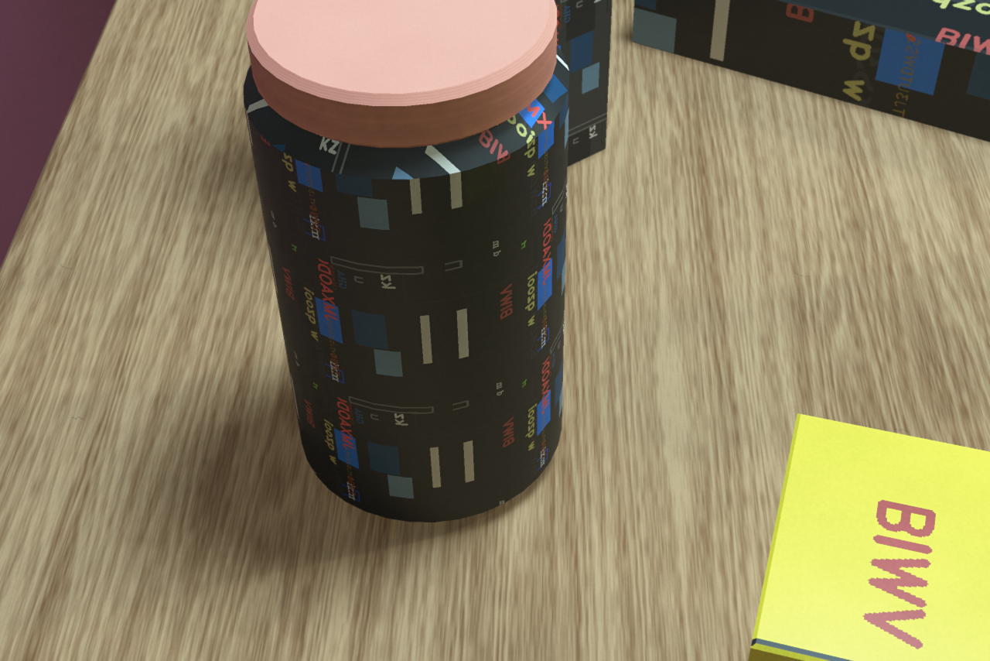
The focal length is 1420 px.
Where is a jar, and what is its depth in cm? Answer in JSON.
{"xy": [416, 241], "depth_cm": 33.9}
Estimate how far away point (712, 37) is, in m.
0.582
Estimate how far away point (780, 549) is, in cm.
29.0
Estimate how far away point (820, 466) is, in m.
0.306
